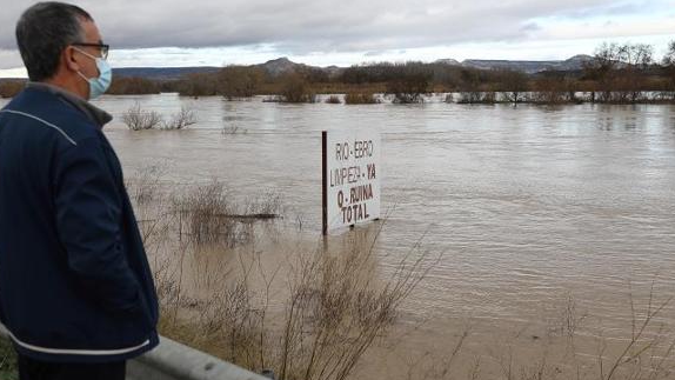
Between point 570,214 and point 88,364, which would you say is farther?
point 570,214

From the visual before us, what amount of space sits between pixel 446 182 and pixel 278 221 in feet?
19.2

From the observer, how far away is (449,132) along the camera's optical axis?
32732 millimetres

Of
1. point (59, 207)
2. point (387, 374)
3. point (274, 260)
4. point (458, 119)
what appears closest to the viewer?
point (59, 207)

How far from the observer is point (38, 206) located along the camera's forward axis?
87.4 inches

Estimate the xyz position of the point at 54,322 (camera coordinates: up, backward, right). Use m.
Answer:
(-0.39, -2.27, -0.84)

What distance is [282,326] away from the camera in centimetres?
678

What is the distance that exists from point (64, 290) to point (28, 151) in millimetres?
420

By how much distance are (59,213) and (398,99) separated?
6959 cm

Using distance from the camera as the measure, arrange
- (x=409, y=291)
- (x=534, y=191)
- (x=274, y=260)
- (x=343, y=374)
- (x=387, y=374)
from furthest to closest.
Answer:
1. (x=534, y=191)
2. (x=274, y=260)
3. (x=409, y=291)
4. (x=387, y=374)
5. (x=343, y=374)

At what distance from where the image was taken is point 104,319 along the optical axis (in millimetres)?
2296

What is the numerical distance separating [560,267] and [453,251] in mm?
1480

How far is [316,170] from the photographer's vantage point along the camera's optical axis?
64.9ft

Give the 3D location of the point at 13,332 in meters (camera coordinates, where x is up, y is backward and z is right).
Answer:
(-0.44, -2.39, -1.01)

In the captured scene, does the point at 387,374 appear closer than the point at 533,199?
Yes

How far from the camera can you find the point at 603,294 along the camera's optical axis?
8142 millimetres

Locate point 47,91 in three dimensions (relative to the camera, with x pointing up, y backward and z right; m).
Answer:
(0.30, -2.30, -0.87)

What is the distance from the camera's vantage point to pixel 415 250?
1048 centimetres

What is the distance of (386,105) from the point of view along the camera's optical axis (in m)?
63.6

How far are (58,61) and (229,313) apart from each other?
403 centimetres

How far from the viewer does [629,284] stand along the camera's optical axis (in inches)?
338

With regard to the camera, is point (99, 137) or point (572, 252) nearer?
point (99, 137)

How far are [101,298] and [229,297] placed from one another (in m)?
4.70
